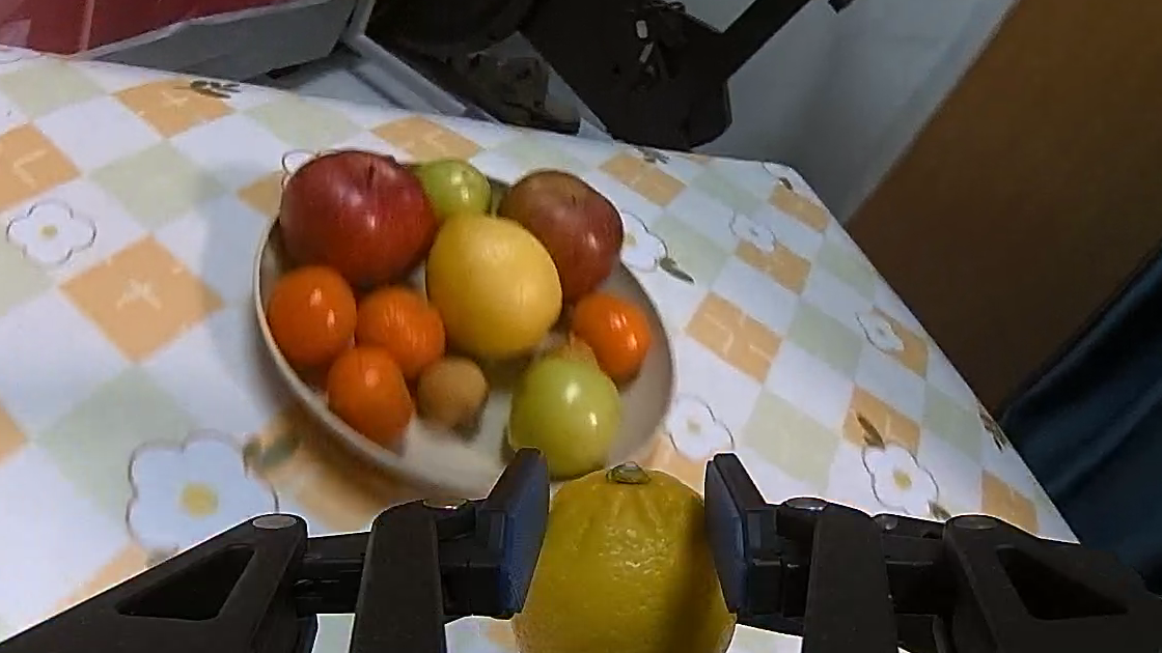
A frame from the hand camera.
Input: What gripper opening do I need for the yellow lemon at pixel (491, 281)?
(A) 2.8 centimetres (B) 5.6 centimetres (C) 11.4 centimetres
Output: (B)
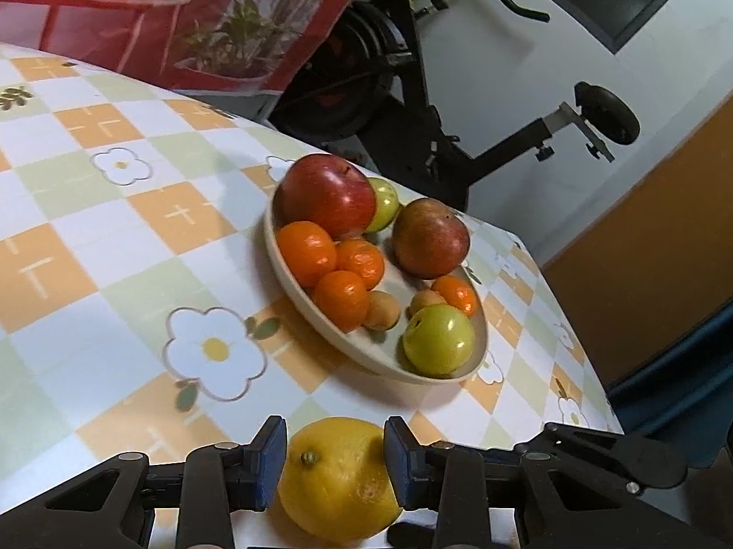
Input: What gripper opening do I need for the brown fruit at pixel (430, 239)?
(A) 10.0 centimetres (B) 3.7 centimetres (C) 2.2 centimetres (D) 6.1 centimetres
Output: (D)
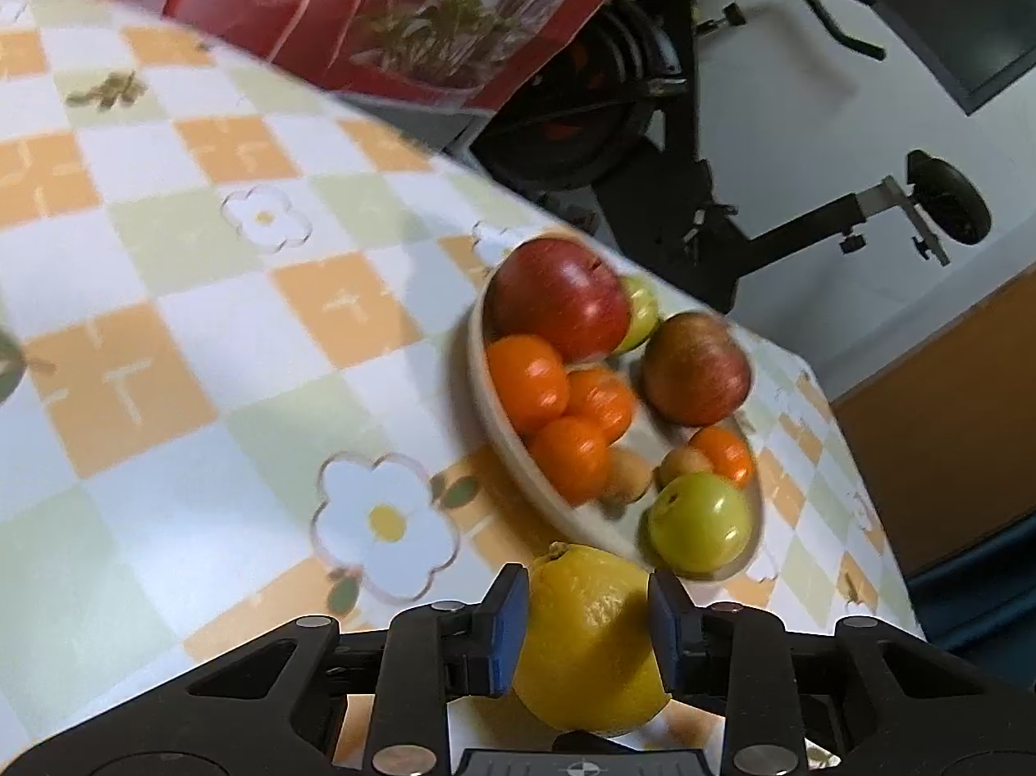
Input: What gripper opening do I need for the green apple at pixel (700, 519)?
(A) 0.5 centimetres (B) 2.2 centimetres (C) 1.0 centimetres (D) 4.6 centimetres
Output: (D)
